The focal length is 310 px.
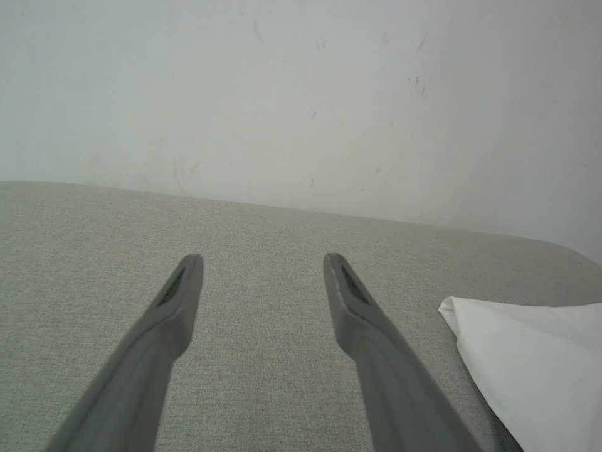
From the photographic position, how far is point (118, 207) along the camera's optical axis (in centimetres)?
37.4

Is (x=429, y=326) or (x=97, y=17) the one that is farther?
(x=97, y=17)

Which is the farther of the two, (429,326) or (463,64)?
(463,64)

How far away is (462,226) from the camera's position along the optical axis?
2.439ft

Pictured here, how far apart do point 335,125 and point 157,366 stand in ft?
1.782

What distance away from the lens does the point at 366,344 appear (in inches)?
2.94

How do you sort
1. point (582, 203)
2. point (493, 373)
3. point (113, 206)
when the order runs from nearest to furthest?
point (493, 373) → point (113, 206) → point (582, 203)

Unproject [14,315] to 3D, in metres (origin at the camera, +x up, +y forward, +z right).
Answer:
(-0.069, 0.215, -0.219)

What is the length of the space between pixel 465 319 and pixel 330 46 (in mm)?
426

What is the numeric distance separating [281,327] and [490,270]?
1.052ft

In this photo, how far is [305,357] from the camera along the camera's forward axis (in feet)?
0.801

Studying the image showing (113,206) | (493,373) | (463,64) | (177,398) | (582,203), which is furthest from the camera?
(582,203)

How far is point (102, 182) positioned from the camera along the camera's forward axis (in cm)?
54.9

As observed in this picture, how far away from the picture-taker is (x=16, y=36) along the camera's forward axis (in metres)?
0.398

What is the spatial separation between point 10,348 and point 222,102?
1.421 feet

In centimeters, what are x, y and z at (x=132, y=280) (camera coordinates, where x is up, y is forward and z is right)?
(-5.0, 26.8, -15.3)

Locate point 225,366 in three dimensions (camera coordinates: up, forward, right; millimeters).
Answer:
(-102, 223, -55)

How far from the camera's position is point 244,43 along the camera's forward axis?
0.459 metres

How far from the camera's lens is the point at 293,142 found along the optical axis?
56.5cm

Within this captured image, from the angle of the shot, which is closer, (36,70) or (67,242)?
(67,242)

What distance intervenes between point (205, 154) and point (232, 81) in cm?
13.9

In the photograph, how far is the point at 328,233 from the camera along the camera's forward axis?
0.416 metres

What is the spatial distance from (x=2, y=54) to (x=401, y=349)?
2.133 ft
